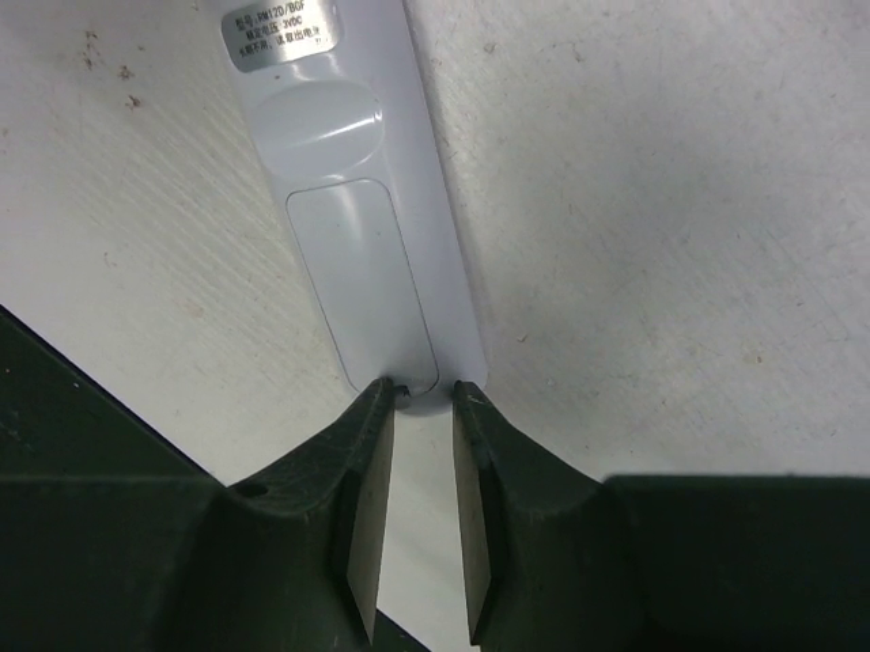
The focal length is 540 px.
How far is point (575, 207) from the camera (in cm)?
13.5
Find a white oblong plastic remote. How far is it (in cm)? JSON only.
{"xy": [324, 74], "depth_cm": 11.3}
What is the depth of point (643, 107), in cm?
12.1
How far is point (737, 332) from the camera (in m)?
0.141
